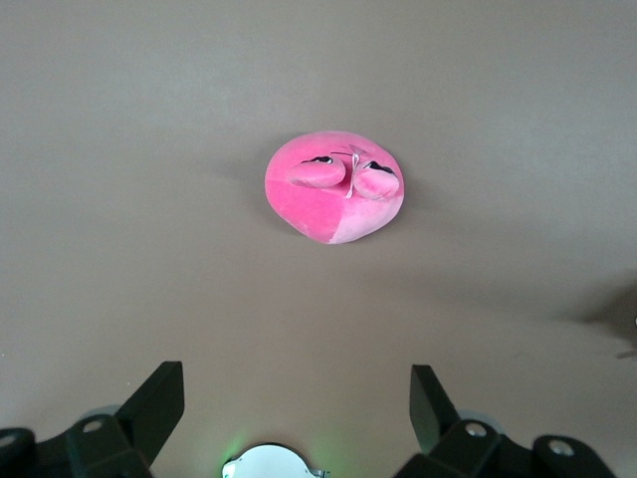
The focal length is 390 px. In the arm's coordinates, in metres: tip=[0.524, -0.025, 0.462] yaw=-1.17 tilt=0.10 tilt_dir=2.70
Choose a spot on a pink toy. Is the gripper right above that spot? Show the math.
Pink toy: at (334, 186)
Going straight down, the gripper lands at: (337, 237)
Gap right in the picture: about 0.004 m
Gap up in the picture: about 0.081 m
Picture right, in the arm's axes = (cos(yaw), sin(yaw)) = (cos(-1.17), sin(-1.17)) = (0.390, -0.921)
Picture up, in the arm's axes = (-sin(yaw), cos(yaw)) = (0.921, 0.390)
Move = gap right * picture right + gap up * picture up = 0.004 * (0.390, -0.921) + 0.081 * (0.921, 0.390) = (0.076, 0.028) m
Goal = tip + move = (0.524, -0.025) + (0.076, 0.028) = (0.600, 0.003) m
Distance to move = sqrt(0.076^2 + 0.028^2) = 0.081 m
Lined up (within 0.02 m)? 0.081 >= 0.02, so no
